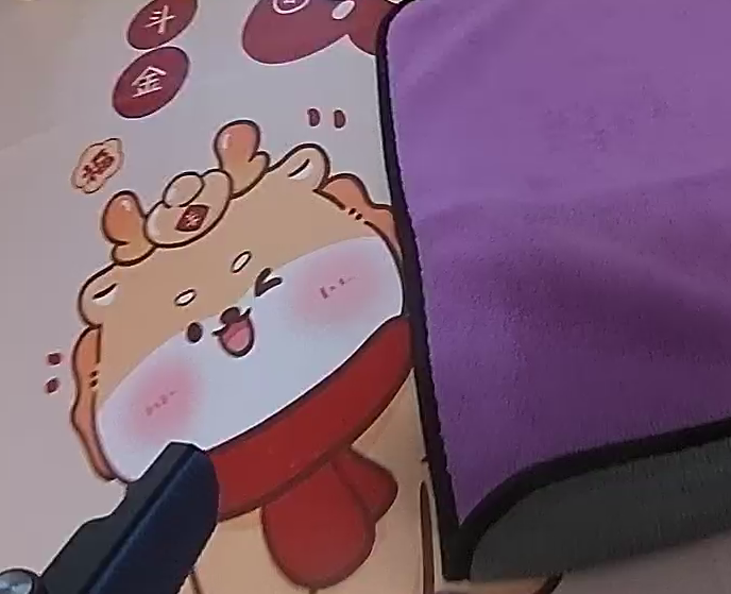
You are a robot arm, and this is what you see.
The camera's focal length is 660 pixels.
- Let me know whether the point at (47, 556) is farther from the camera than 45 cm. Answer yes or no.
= No.
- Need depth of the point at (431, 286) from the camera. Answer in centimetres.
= 28.2
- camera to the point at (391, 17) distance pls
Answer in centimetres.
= 37.3
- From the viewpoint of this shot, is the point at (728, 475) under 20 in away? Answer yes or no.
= Yes.
